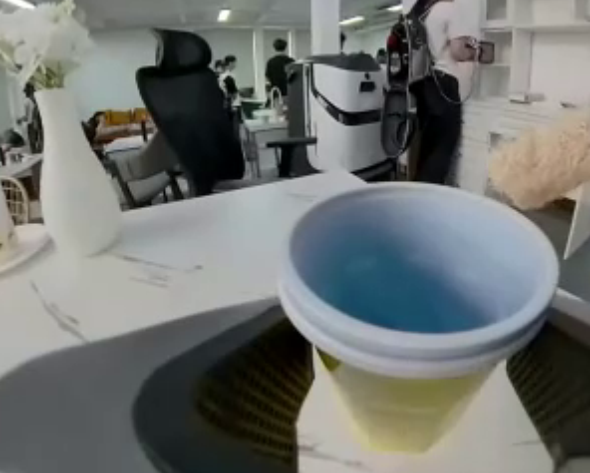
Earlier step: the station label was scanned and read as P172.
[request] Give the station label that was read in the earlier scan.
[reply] P172
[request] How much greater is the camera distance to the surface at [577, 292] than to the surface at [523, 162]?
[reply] 90.9 cm
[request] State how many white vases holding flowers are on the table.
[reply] There is one white vase holding flowers on the table.
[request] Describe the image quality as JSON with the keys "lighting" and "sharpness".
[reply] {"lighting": "bright indoor lighting", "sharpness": "somewhat soft, with a blurry background"}
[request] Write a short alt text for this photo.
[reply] A cup with a pale rim and a blue-tinted inside is seen close up by a white marbled table in a busy room.
